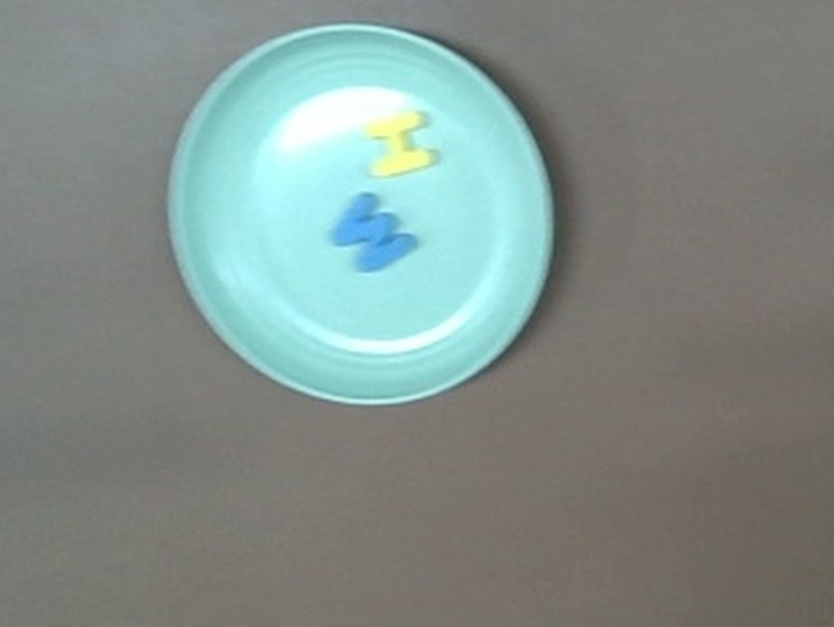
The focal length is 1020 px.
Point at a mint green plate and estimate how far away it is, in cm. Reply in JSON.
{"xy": [371, 284], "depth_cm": 55.7}
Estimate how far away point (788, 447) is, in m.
0.574
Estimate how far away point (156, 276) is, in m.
0.571
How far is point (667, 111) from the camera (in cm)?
53.1
